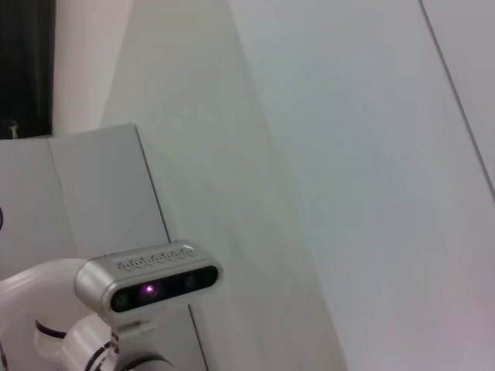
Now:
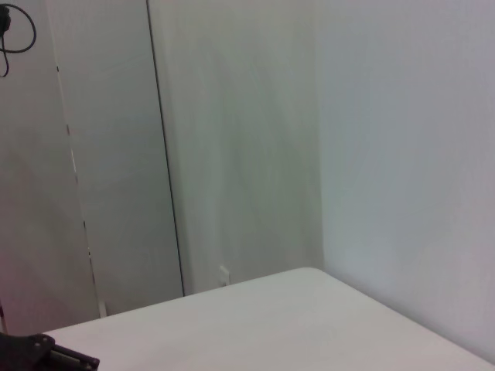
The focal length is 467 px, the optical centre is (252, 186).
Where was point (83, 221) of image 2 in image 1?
out of view
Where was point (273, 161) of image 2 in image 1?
[291, 310]
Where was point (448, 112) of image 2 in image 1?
[411, 232]
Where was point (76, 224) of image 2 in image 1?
out of view
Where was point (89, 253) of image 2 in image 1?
out of view
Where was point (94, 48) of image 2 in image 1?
[117, 245]
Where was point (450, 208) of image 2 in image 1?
[443, 315]
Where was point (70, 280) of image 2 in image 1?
out of view
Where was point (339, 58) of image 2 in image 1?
[316, 207]
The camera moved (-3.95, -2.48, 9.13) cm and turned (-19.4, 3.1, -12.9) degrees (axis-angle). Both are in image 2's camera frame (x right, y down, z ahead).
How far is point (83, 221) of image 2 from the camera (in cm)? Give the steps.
Match in image 1: out of view, so can't triangulate
Depth ≈ 163.5 cm
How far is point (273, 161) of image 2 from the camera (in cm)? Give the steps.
Match in image 1: (291, 310)
Lens distortion: small
Corrected for the turn = (291, 310) rotated by (19.4, -3.1, 12.9) degrees = (255, 153)
Shift in x = 255 − 273 = -18 px
Pixels from centre = 255 − 252 = 3 px
Depth = (focal length × move right − pixels from centre × move ahead) / shift = (467 × (-3.95) − 3 × 9.13) / (-18) = (-1844.65 − 27.39) / (-18) = -1872.04 / (-18) = 104.0 cm
